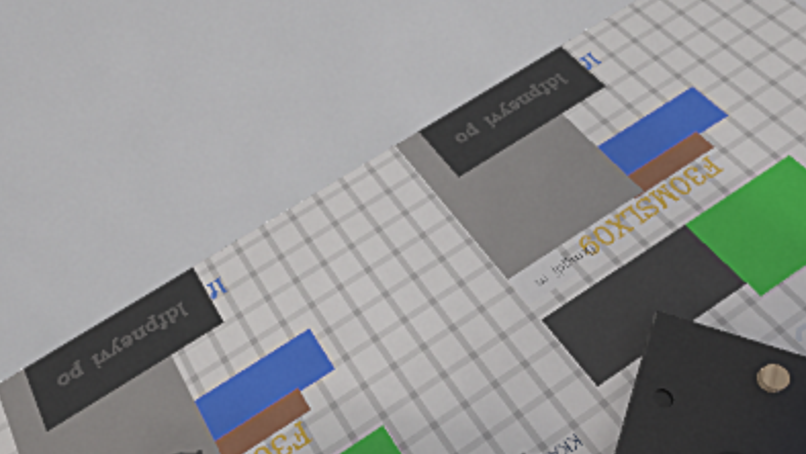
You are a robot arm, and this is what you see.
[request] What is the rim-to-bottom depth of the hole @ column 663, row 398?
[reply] About 0.005m.
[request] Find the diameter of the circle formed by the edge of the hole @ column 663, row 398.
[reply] About 0.012m.
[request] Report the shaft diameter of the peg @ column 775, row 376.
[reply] About 0.015m.
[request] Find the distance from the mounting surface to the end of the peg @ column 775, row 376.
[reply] About 0.007m.
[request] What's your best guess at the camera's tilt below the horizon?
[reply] About 59 deg.
